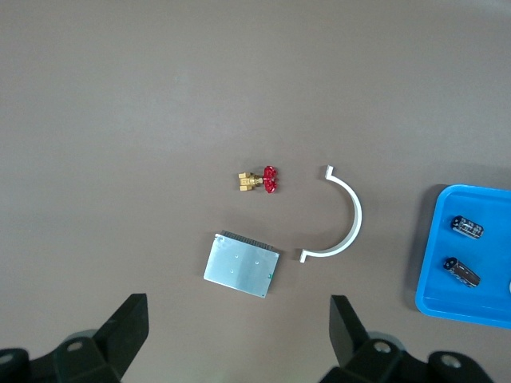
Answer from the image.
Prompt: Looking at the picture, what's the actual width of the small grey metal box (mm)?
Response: 131 millimeters

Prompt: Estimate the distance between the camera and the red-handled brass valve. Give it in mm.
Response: 594 millimeters

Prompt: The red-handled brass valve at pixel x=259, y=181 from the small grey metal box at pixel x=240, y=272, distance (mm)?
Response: 183 millimeters

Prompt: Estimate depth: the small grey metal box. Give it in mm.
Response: 609 millimeters

